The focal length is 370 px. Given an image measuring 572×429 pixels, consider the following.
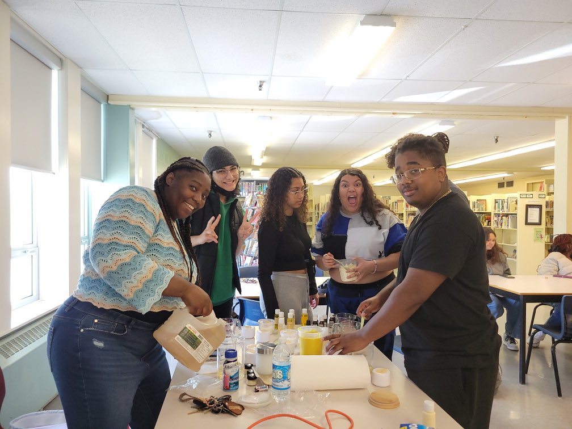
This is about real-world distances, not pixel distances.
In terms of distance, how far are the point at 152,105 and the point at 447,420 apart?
4.58 m

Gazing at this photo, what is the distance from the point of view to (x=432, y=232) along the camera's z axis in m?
1.40

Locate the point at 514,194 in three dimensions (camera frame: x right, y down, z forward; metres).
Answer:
(5.90, -0.52, 9.65)

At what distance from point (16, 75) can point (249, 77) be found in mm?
2085

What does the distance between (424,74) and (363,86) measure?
666 millimetres

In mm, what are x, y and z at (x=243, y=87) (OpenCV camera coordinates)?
(-494, -1489, 4367)

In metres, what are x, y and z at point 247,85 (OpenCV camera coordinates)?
(-0.44, -1.49, 4.32)

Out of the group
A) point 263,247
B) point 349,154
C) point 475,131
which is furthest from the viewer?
point 349,154

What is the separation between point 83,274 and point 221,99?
12.7 feet

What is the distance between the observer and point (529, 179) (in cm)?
1241

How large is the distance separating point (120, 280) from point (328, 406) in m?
0.82

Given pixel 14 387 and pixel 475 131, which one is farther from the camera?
pixel 475 131

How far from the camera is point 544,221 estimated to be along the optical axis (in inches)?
331

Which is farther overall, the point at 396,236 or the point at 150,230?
the point at 396,236

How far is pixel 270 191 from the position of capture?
2.59 metres

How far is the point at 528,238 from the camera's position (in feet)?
27.7

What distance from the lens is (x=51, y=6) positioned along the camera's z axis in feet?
8.70

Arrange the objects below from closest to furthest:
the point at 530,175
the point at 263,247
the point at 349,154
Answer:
the point at 263,247 → the point at 349,154 → the point at 530,175

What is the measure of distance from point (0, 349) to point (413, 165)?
9.39 feet

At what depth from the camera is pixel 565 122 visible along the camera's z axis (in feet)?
17.0

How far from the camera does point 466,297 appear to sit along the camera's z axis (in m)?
1.41

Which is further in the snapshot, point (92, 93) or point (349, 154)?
point (349, 154)

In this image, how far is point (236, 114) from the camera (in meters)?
5.11
